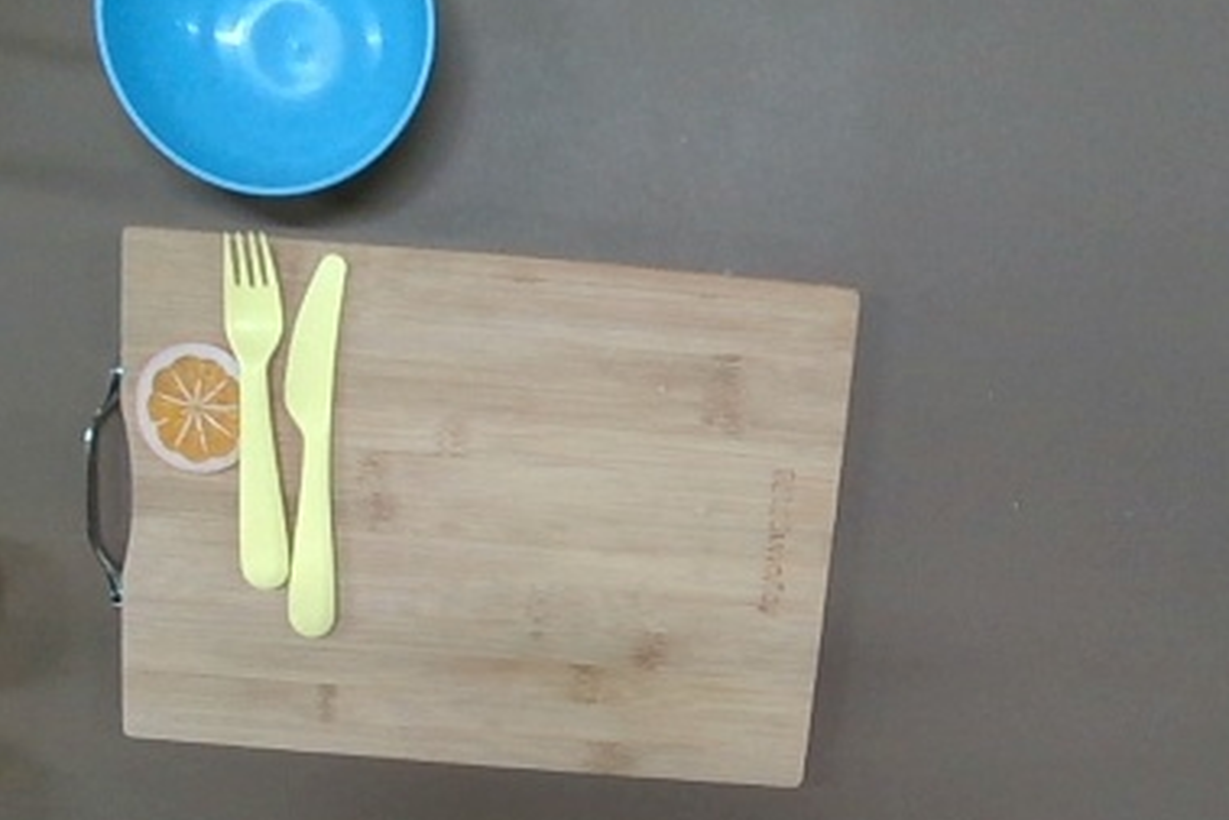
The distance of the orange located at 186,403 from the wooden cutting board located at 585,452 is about 18.1 cm.
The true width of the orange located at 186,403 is 4.6 cm.
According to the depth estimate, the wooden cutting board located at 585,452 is 57.8 cm from the camera.
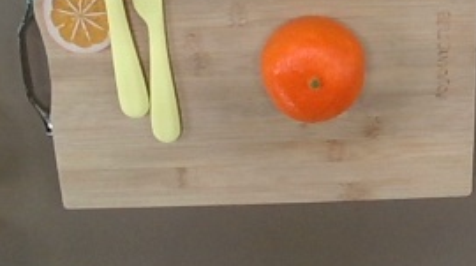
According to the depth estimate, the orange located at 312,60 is 46.4 cm from the camera.
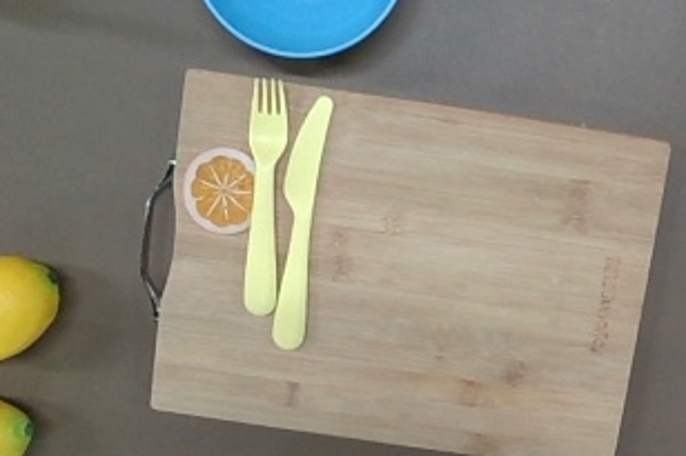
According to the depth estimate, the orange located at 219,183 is 57.9 cm from the camera.
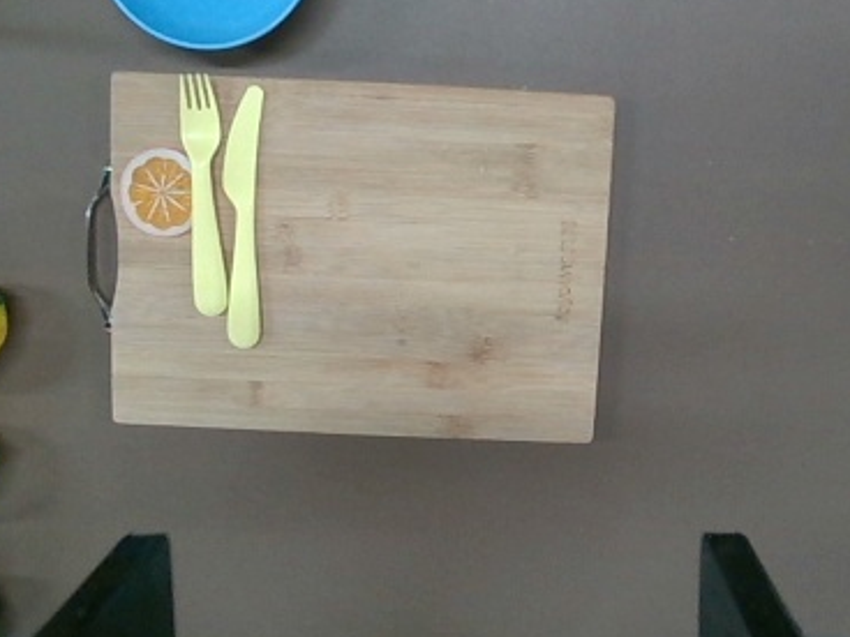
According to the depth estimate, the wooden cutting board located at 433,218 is 59.6 cm from the camera.
